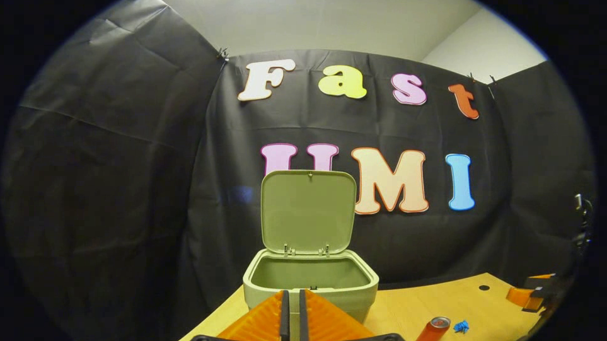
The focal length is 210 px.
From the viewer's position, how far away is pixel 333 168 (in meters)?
0.766

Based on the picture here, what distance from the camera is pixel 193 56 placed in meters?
0.639

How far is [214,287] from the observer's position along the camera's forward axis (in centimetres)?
71.2

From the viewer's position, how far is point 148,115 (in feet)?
1.578

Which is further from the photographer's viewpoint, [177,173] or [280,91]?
[280,91]

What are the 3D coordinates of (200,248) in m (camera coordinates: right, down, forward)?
(-0.458, 0.380, 0.736)

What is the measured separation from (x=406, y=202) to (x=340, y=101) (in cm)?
56.2

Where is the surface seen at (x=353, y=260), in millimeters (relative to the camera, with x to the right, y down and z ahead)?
(101, 198, 346)

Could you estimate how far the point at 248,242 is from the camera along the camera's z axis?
2.460 ft

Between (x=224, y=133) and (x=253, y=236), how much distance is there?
0.527m

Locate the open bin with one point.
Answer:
[310, 285]

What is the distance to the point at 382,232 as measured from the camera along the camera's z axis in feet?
2.358

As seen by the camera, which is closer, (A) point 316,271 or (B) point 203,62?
(A) point 316,271

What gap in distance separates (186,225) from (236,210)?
0.248 meters

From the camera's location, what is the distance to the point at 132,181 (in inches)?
17.31

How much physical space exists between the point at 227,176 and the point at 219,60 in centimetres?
73.0

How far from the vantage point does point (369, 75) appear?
84.4 cm
